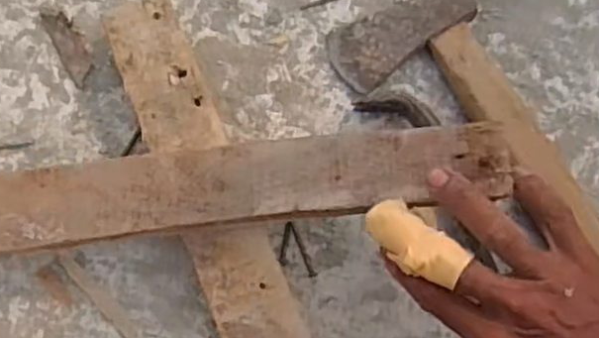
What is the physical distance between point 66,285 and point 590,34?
0.46 meters

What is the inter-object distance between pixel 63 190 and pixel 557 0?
416 mm

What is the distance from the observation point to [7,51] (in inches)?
21.05

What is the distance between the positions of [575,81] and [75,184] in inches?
15.53

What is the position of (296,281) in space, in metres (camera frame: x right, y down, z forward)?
(-0.003, 0.084, 0.522)

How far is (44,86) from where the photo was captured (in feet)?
1.74

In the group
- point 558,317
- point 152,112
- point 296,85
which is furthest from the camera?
point 296,85

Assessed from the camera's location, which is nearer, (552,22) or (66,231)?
(66,231)

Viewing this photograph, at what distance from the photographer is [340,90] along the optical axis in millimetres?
552

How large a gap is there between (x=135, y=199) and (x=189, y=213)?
0.04 meters

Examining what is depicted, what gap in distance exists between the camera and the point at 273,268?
1.574 ft

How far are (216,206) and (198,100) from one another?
95 mm

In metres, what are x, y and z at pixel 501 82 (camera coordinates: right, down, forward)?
(0.152, -0.066, 0.542)

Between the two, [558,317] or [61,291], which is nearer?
[558,317]

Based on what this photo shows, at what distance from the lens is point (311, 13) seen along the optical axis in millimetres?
567

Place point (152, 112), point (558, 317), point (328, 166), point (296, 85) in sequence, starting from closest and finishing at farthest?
point (558, 317)
point (328, 166)
point (152, 112)
point (296, 85)

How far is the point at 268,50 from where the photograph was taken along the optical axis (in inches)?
21.89

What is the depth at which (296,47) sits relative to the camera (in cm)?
55.9

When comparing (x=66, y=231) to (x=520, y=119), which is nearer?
(x=66, y=231)

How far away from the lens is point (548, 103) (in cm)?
56.9

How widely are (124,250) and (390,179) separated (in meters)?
0.20

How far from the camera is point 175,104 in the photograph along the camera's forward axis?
499 millimetres

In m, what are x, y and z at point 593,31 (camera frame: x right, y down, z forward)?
(0.236, -0.111, 0.582)
